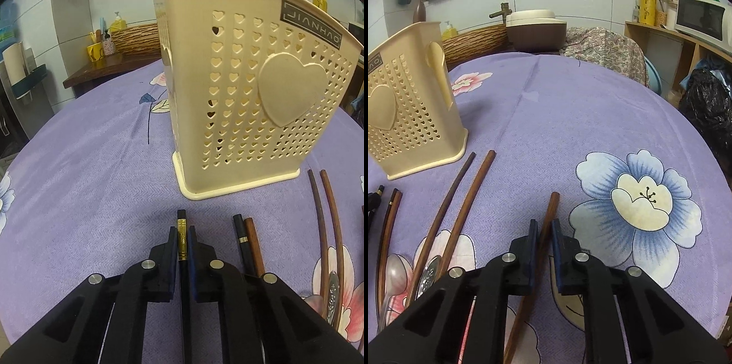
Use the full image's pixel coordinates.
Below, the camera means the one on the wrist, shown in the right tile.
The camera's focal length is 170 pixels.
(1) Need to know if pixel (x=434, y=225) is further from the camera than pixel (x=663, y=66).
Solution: no
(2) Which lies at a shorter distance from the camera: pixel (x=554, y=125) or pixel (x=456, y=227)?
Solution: pixel (x=456, y=227)
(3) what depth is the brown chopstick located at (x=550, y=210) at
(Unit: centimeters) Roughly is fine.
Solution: 14 cm
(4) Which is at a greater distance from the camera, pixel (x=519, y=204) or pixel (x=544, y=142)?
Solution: pixel (x=544, y=142)
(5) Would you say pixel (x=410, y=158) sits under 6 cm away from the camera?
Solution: no
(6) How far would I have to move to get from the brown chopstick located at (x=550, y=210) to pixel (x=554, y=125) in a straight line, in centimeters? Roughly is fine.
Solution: 11 cm
